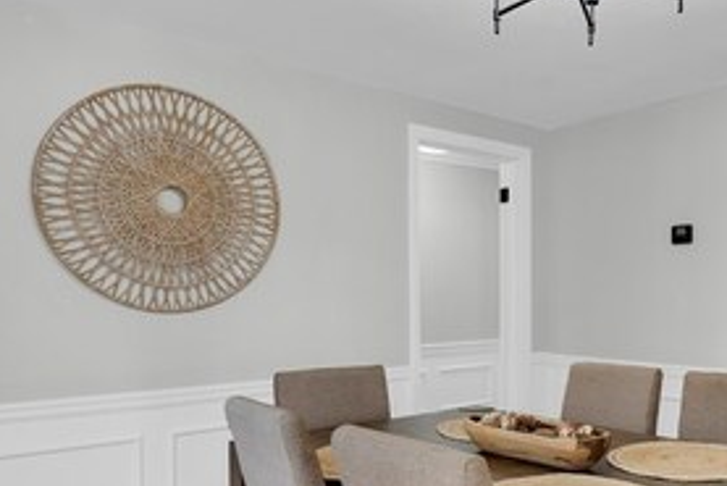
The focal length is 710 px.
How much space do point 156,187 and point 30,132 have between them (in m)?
0.45

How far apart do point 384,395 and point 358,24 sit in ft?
4.85

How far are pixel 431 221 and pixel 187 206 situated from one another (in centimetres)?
205

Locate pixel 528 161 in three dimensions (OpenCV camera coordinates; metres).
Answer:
(1.06, -0.51, 4.40)

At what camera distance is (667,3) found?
99.4 inches

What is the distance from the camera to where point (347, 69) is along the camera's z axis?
3594 mm

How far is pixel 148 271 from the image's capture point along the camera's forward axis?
3212 millimetres

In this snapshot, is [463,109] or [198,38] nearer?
[198,38]

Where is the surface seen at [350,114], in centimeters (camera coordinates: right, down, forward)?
(-2, -64, 374)

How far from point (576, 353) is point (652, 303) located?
2.16 ft

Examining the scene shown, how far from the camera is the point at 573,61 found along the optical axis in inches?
127

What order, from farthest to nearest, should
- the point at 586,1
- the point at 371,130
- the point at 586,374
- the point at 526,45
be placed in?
the point at 371,130 → the point at 526,45 → the point at 586,374 → the point at 586,1

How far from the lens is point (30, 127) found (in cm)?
307

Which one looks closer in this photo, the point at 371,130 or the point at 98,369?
the point at 98,369

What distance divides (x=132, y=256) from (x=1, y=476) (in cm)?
92

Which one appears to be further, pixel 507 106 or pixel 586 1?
pixel 507 106

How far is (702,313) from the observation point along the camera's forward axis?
11.3 ft

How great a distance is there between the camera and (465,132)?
412 centimetres

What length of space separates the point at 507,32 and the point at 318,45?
2.78 feet

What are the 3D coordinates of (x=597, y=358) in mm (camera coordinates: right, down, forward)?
(1416, 696, 4055)

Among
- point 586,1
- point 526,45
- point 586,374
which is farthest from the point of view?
point 526,45

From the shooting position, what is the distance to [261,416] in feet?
5.39

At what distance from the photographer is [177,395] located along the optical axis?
127 inches
